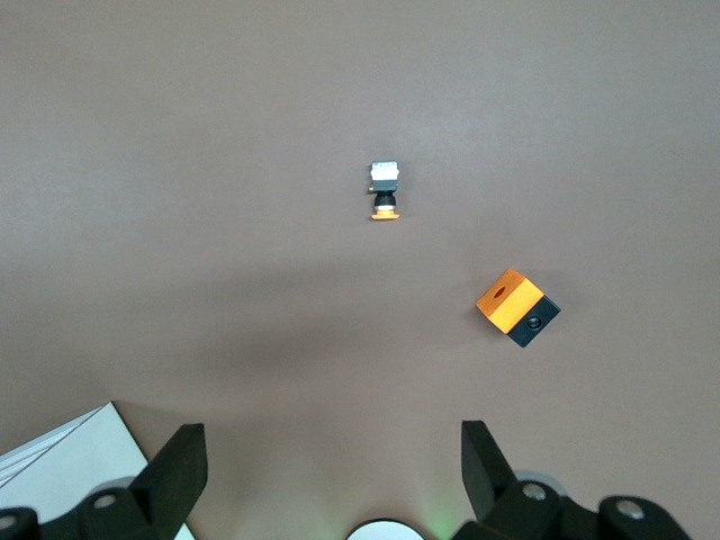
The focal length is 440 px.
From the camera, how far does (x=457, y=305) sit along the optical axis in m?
0.638

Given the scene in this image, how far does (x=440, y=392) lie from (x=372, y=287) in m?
0.194

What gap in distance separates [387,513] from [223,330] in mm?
402

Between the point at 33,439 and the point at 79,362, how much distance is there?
16.2 cm

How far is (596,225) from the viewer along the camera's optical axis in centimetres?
60.9

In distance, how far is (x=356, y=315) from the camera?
2.118 ft

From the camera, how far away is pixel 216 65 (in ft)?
1.916

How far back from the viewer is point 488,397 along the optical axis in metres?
0.665

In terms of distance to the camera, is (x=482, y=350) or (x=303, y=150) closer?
(x=303, y=150)

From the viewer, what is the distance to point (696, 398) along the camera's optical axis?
0.654 metres

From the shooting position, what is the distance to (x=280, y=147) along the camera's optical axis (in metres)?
0.603

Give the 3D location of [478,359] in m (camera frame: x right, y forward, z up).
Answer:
(0.174, 0.653, -0.132)

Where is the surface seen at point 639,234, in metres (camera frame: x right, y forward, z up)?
(0.391, 0.609, 0.053)

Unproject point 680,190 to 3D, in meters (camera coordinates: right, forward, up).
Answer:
(0.438, 0.596, 0.112)

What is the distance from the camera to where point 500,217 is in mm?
611

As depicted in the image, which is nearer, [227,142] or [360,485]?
[227,142]

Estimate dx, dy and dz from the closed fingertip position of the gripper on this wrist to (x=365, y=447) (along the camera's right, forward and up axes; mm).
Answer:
(14, 524, -218)

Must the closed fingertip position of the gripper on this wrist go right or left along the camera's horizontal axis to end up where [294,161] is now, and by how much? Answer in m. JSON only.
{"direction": "left", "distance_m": 0.085}

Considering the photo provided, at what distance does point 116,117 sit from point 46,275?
0.854ft

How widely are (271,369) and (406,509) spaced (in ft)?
1.054

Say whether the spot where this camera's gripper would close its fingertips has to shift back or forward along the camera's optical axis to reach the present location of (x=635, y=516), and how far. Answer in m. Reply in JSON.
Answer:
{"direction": "back", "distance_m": 0.071}

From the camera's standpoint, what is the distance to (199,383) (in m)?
0.673

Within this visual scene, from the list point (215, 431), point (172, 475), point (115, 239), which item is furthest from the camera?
point (215, 431)

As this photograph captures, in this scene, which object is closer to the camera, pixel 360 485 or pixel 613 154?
pixel 613 154

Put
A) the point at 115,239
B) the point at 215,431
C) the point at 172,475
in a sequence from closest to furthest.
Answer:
the point at 172,475 < the point at 115,239 < the point at 215,431

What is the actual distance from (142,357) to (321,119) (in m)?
0.449

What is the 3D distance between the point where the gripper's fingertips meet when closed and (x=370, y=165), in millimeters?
487
